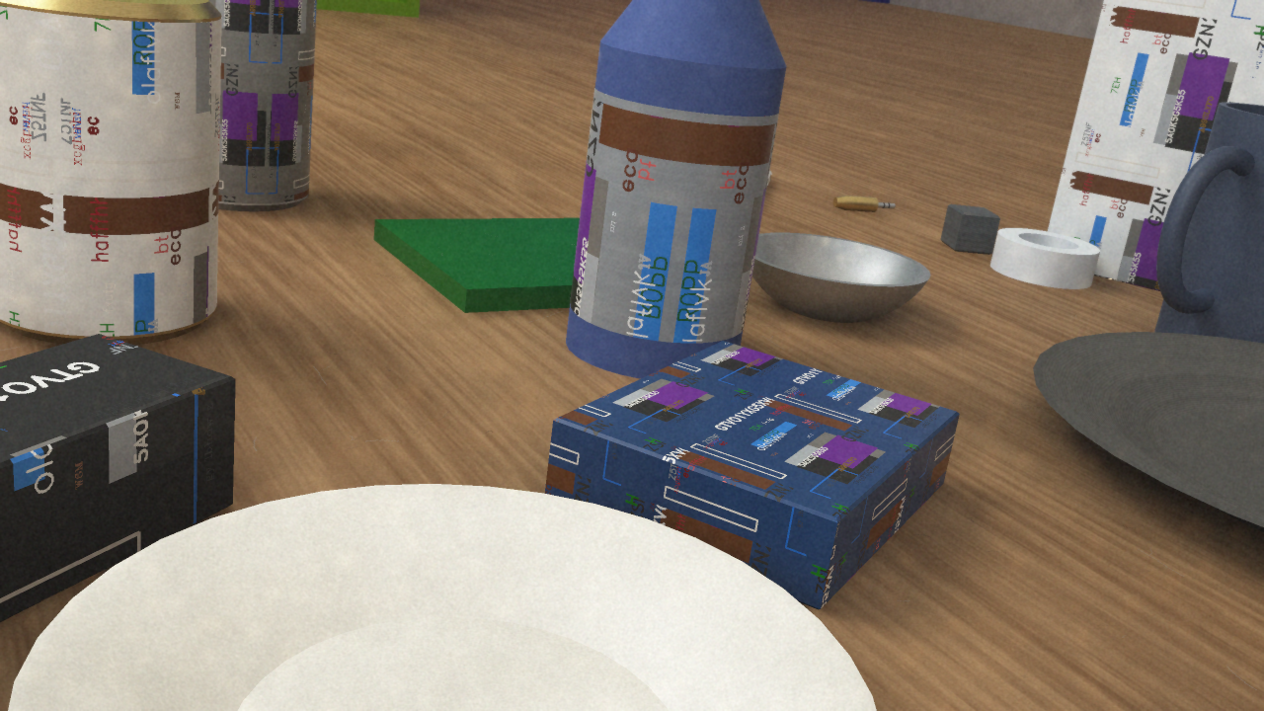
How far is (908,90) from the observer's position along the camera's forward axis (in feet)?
5.172

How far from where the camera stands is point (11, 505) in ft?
0.806

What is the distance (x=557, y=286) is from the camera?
0.499 m

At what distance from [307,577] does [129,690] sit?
2.03 inches

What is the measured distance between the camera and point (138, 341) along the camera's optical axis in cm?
40.4

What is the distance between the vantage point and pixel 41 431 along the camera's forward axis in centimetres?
25.7

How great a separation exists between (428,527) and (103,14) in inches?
7.73

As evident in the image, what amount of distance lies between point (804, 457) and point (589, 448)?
0.057 meters

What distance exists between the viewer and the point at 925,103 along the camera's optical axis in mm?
1453

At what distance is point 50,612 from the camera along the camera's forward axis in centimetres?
25.7

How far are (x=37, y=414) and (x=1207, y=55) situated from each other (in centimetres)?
58.9

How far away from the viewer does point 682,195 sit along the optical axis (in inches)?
16.32

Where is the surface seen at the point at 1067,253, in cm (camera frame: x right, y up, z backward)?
(22.9, 5.4, -64.4)

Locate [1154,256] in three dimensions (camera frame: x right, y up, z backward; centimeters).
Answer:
(28.6, 5.4, -66.9)

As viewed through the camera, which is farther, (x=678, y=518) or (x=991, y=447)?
(x=991, y=447)

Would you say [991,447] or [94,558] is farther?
[991,447]

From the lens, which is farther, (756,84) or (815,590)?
(756,84)
